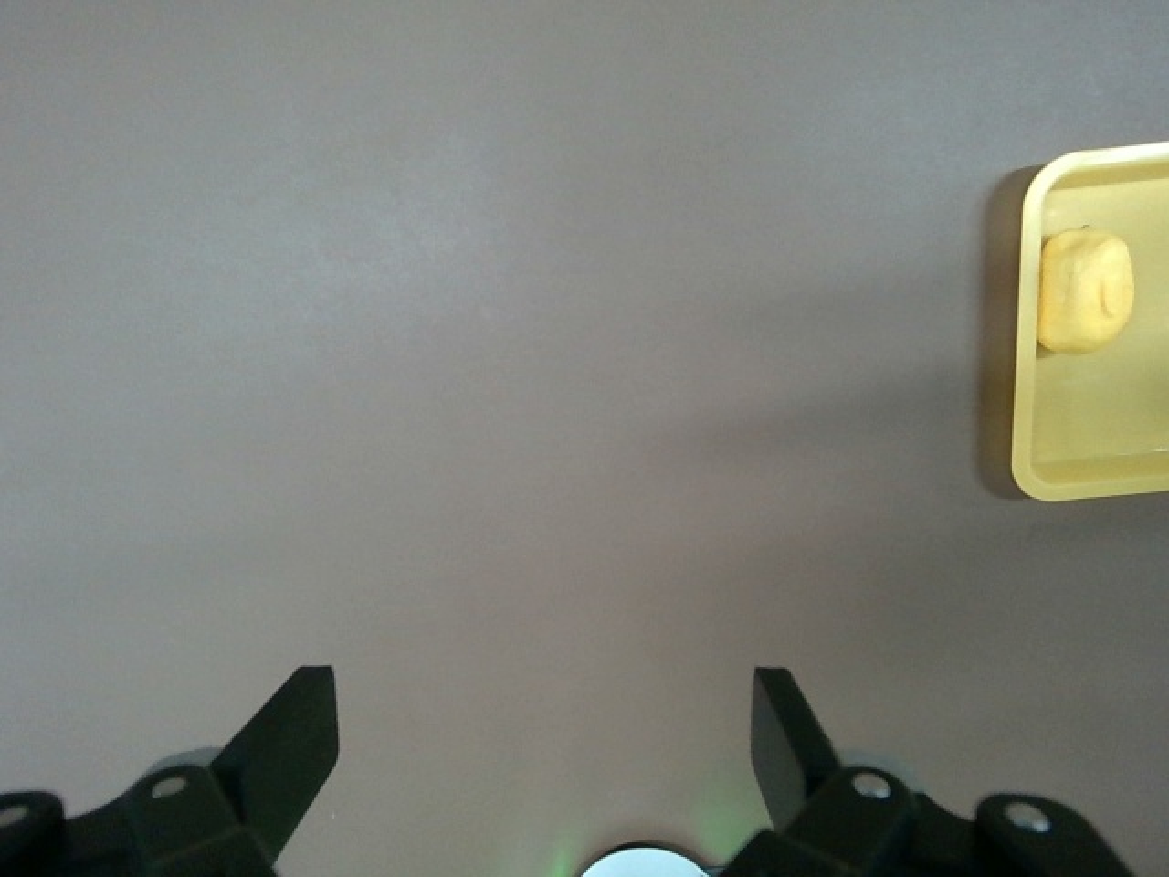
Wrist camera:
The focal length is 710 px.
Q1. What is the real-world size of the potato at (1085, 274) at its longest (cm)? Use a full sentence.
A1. End to end, the potato at (1085, 274) spans about 8.6 cm.

